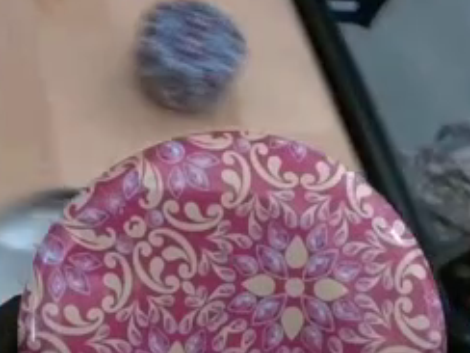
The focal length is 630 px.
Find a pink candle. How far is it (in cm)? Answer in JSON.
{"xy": [230, 342], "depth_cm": 8.5}
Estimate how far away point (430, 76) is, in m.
1.760
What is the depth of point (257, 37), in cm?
43.8
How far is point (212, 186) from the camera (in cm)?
9.0
